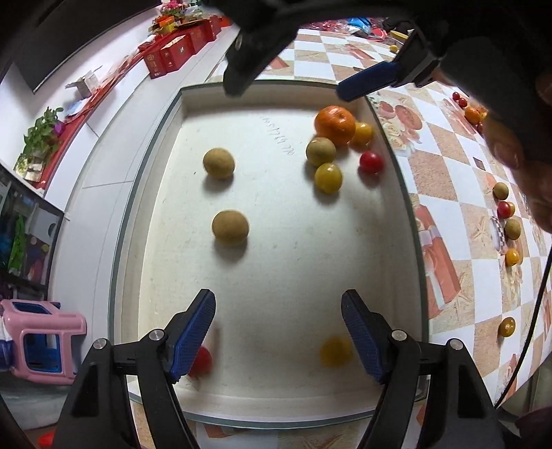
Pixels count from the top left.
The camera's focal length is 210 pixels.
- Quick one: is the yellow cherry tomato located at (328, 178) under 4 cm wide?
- Yes
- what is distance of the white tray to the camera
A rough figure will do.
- ~15 cm
